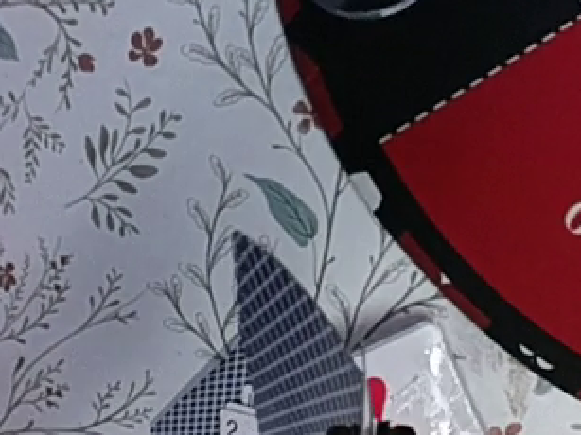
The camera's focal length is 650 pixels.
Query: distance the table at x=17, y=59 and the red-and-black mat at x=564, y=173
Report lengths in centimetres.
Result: approx. 24.4 cm
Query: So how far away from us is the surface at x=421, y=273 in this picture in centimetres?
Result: approx. 22.5 cm
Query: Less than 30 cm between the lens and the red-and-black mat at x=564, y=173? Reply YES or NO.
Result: YES
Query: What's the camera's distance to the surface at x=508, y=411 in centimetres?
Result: approx. 21.7 cm
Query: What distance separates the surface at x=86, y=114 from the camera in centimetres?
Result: approx. 27.0 cm
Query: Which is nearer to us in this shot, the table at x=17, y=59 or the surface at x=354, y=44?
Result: the surface at x=354, y=44
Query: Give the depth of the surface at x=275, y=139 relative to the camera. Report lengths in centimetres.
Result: approx. 24.1 cm
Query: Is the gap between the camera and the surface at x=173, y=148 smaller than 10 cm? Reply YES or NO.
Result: NO
